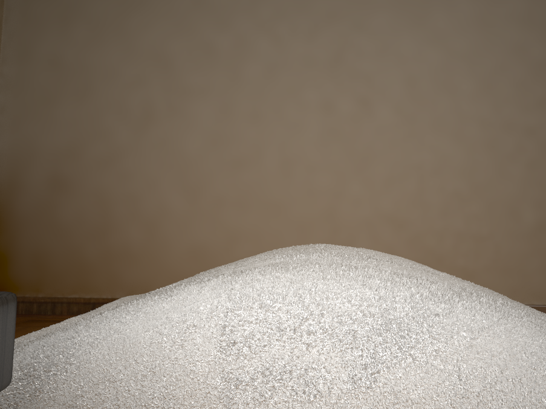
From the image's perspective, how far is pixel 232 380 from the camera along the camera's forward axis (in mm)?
366

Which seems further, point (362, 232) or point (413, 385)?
point (362, 232)

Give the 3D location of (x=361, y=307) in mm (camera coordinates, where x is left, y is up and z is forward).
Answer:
(-62, -71, 381)

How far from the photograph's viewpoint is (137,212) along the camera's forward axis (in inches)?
126

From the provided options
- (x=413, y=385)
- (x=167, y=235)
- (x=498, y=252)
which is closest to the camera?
(x=413, y=385)

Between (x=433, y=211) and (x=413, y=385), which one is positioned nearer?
(x=413, y=385)

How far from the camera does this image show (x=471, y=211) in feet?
9.84

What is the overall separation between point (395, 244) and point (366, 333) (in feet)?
9.02

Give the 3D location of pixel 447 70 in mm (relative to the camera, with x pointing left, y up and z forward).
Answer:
(-1020, 781, 3032)

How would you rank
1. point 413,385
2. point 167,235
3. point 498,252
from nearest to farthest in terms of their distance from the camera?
point 413,385 → point 498,252 → point 167,235

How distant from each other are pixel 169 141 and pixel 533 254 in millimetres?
2174

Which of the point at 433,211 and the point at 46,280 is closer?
the point at 433,211

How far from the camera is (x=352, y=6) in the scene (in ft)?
10.2

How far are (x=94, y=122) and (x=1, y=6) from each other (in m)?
0.99

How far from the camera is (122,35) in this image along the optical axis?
325 cm

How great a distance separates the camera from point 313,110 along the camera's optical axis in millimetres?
3112

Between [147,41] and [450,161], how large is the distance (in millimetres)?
1959

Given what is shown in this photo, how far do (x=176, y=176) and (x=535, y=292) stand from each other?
2.12 meters

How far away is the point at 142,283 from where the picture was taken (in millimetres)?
3192

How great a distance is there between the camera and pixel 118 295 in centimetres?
321

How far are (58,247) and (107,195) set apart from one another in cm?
42

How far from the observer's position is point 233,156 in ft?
10.4

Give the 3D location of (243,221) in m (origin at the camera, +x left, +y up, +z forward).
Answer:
(0.17, -0.10, 3.14)
